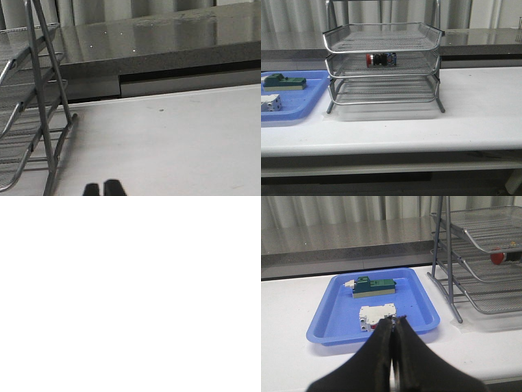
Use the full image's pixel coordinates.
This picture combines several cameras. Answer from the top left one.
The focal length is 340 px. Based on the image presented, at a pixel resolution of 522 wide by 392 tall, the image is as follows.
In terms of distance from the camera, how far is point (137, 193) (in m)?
0.444

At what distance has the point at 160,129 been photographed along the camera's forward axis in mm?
605

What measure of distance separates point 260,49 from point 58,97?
1.371 ft

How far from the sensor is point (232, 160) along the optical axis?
19.55 inches

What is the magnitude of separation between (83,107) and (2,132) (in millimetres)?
347

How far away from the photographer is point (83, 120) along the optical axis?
0.674 metres

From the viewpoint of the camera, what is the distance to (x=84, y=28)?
117.4cm

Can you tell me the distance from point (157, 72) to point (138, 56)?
0.068 metres

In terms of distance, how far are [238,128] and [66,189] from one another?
0.995ft

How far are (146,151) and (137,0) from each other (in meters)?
0.850

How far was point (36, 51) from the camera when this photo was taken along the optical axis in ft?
1.513

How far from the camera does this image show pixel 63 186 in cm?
47.0

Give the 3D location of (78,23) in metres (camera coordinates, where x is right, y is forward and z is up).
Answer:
(-0.197, 1.278, 0.280)

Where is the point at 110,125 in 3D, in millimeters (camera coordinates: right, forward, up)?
(-38, 642, -52)

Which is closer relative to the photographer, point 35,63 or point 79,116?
point 35,63

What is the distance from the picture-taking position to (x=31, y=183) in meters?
0.484

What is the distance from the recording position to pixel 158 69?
28.99 inches

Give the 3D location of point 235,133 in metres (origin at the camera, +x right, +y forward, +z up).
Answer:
(0.171, 0.569, -0.058)

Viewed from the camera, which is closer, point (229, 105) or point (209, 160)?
point (209, 160)

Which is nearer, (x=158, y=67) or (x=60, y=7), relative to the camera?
(x=158, y=67)

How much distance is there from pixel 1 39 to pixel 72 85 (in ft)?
0.585

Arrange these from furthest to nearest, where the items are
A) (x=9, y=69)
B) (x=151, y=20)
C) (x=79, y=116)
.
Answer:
(x=151, y=20) > (x=79, y=116) > (x=9, y=69)

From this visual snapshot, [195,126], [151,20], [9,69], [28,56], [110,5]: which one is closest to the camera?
[9,69]
